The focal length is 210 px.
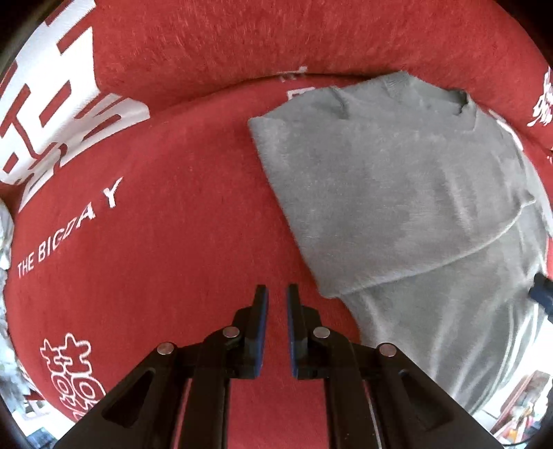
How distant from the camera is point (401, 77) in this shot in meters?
0.162

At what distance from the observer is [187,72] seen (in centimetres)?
15.5

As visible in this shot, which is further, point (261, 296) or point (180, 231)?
point (180, 231)

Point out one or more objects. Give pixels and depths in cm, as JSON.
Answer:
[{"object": "red blanket", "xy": [166, 221], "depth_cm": 15.2}]

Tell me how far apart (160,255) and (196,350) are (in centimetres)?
10.1

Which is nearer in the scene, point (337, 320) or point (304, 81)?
point (337, 320)

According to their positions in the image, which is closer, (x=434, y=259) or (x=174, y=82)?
(x=434, y=259)

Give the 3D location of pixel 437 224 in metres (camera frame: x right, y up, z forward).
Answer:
(0.114, 0.007, 0.122)

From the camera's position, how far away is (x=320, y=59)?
16.8 cm

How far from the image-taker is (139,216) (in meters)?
0.154

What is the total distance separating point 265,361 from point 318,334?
0.242 ft

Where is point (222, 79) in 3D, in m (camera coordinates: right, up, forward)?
(-0.061, 0.169, 0.183)

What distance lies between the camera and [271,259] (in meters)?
0.144

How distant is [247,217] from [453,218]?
15.7 cm

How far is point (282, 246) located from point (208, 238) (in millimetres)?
53

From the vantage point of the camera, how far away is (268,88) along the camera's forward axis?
178 mm

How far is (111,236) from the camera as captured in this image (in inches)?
5.92

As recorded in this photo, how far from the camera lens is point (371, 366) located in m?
0.060
